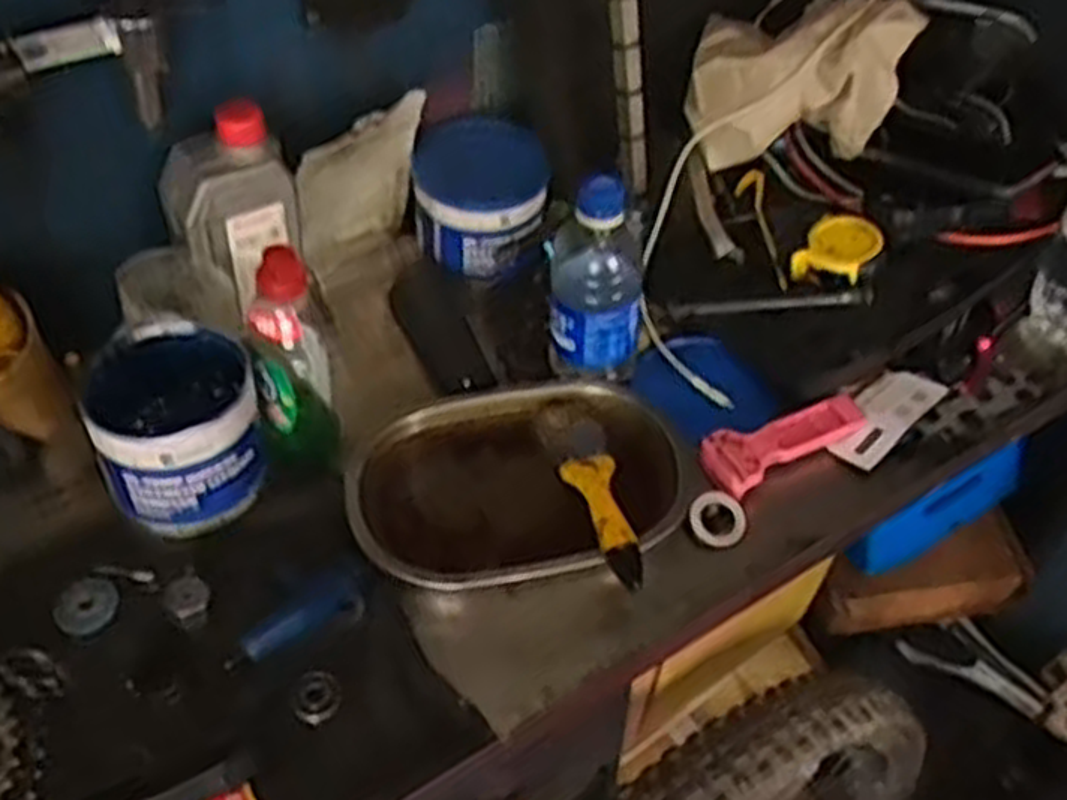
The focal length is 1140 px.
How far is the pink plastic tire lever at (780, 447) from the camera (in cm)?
78.4
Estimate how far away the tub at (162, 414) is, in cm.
72.1
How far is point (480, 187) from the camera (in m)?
0.848
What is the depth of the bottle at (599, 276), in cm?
77.4
